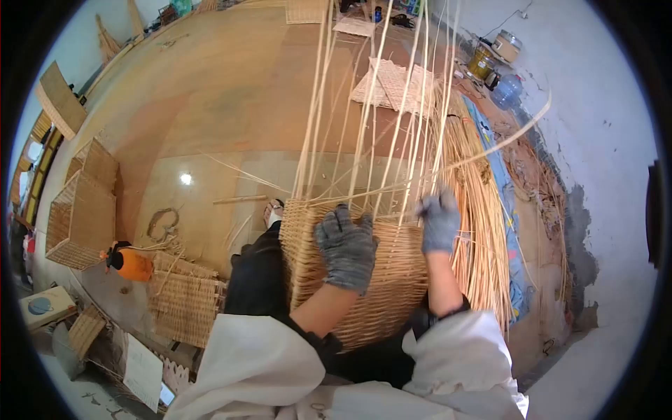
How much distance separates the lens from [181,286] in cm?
62.3

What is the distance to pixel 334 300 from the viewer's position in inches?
10.84

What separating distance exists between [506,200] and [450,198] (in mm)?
976

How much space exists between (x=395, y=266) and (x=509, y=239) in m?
0.869

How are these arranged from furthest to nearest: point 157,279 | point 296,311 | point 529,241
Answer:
1. point 529,241
2. point 157,279
3. point 296,311

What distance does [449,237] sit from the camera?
30.6cm

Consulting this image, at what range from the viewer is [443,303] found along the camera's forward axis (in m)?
0.294

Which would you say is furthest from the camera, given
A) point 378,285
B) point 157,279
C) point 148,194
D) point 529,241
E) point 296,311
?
point 529,241

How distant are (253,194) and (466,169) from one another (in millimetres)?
1010

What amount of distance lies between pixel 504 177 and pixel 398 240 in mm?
1062

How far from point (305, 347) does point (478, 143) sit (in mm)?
1321

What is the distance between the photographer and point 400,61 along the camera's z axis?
1.232 m

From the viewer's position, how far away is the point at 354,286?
29.1cm

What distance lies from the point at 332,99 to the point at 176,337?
997 mm

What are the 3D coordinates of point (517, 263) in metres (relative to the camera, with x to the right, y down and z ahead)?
(0.930, 0.240, 0.777)

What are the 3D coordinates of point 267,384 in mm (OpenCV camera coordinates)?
(-80, 201, 189)

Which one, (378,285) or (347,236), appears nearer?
(347,236)

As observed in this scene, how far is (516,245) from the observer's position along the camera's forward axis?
2.671ft

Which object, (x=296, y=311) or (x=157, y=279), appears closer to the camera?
(x=296, y=311)

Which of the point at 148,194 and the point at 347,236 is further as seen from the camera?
the point at 148,194

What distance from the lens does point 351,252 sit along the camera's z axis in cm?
29.9

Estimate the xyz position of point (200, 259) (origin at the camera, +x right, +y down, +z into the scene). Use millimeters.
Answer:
(-532, 170, 725)

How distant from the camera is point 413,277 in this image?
44.2 cm
